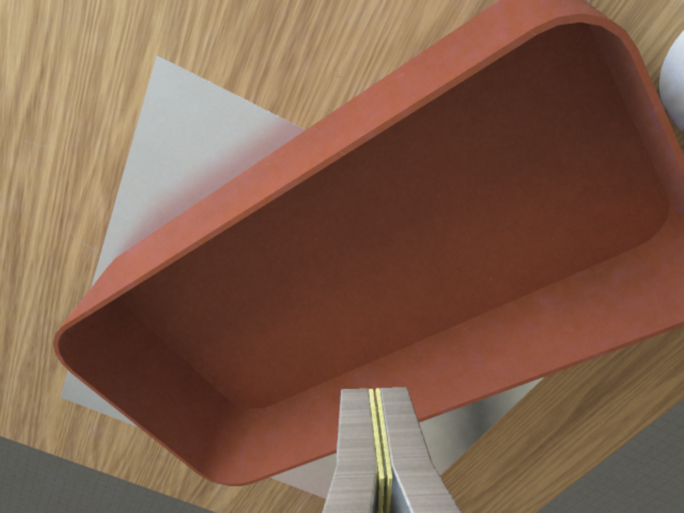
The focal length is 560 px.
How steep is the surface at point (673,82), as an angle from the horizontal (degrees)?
85
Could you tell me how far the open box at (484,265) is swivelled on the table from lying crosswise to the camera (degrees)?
36
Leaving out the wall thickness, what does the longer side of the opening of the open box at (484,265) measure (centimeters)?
28.5
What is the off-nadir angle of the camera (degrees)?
35
